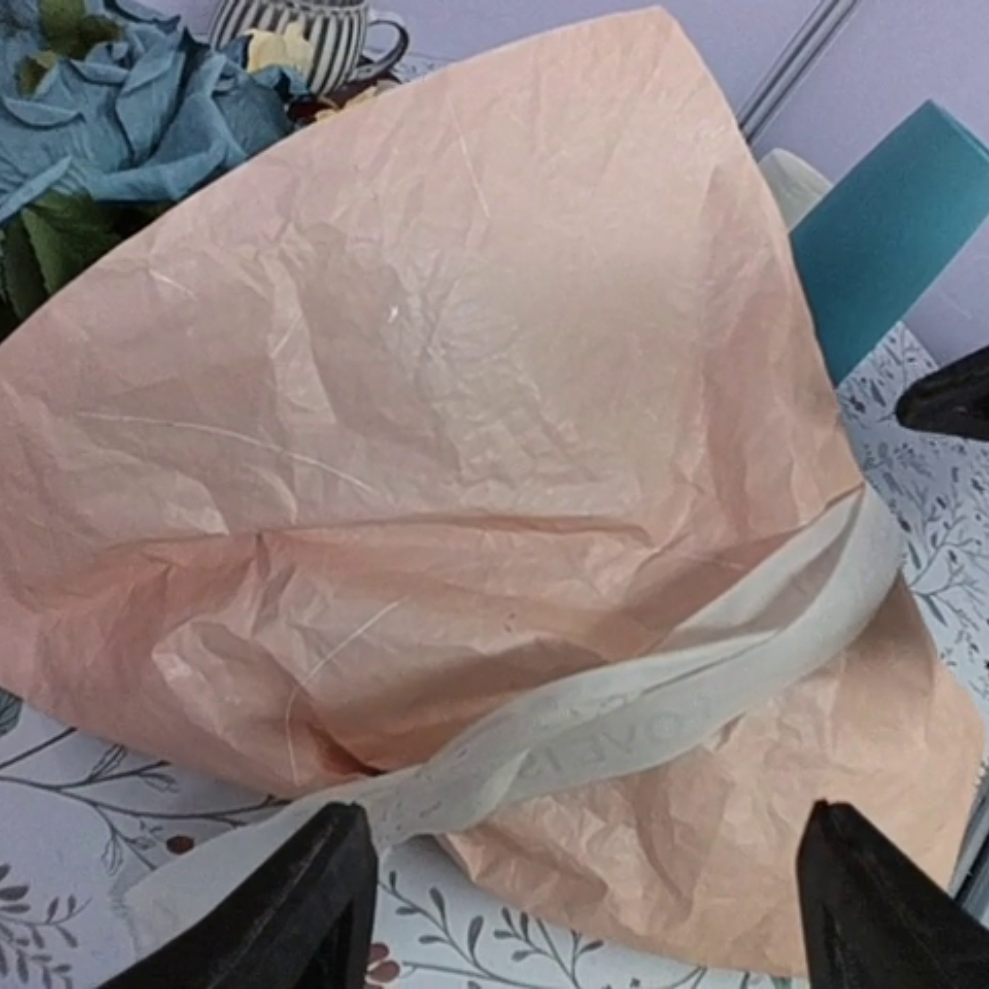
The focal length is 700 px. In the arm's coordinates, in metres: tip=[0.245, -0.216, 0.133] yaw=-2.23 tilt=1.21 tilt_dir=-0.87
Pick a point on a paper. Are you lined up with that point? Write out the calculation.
Paper: pixel (423, 431)
Spot straight below the gripper: (378, 901)
Gap right in the image ~ -0.029 m, ignoring height (the point only appears right of the landing spot because of the viewpoint)
Gap up in the image ~ 0.090 m
Image right, in the arm's axes = (cos(yaw), sin(yaw)) = (cos(-2.23), sin(-2.23)) = (-0.612, -0.790)
Image up, in the arm's axes = (-sin(yaw), cos(yaw)) = (0.790, -0.612)
Move = gap right * image right + gap up * image up = -0.029 * (-0.612, -0.790) + 0.090 * (0.790, -0.612) = (0.089, -0.032) m
New position = tip + move = (0.245, -0.216) + (0.089, -0.032) = (0.334, -0.248) m
Length of the move = sqrt(0.089**2 + (-0.032)**2) = 0.095 m
Lined up (within 0.02 m)? 0.095 >= 0.02, so no
